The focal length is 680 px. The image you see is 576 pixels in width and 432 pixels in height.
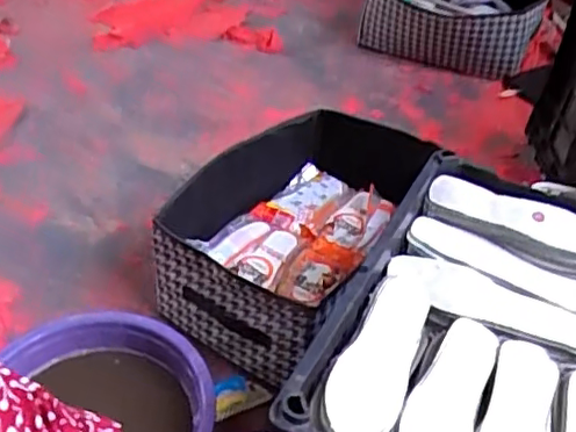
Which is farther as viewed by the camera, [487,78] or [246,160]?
[487,78]

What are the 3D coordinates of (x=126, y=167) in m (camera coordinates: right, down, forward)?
(-0.341, -0.101, 1.422)

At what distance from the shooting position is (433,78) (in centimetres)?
170.3

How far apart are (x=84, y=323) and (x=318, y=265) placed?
355mm

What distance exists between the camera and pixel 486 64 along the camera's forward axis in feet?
5.357

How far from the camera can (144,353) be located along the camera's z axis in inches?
35.79

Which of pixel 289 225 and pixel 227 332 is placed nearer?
pixel 227 332

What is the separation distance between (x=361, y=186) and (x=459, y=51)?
514 mm

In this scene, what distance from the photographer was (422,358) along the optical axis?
77.0cm

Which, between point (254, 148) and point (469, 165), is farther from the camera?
point (254, 148)

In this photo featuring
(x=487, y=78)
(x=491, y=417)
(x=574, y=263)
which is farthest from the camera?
(x=487, y=78)

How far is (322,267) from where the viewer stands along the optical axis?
1037mm

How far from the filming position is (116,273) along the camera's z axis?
1163mm

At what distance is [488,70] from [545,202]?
867mm

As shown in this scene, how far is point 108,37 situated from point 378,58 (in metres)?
0.818

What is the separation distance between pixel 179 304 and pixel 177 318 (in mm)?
31

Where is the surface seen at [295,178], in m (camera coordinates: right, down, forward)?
(0.014, -0.070, 1.254)

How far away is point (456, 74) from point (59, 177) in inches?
37.91

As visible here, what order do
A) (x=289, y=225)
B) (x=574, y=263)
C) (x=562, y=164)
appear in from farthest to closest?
(x=562, y=164) → (x=289, y=225) → (x=574, y=263)

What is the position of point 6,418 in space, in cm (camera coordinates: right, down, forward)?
(-10.6, 7.6, 25.2)

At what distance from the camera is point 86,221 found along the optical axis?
1.269 meters

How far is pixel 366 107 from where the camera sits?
1562 mm

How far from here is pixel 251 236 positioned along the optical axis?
112.5 cm
